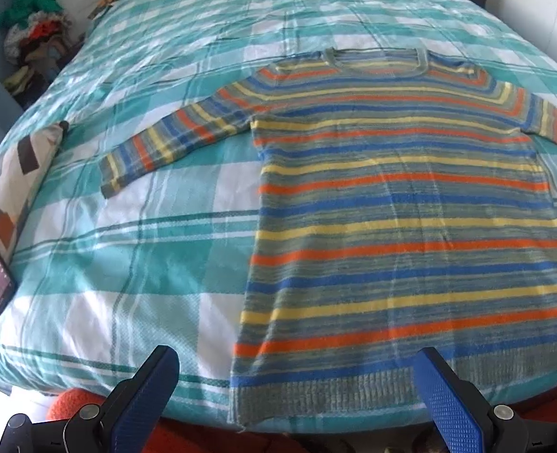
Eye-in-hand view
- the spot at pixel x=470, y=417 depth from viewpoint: 54 millimetres
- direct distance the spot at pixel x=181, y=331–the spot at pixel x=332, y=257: 147 millimetres
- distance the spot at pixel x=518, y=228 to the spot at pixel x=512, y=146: 140 millimetres
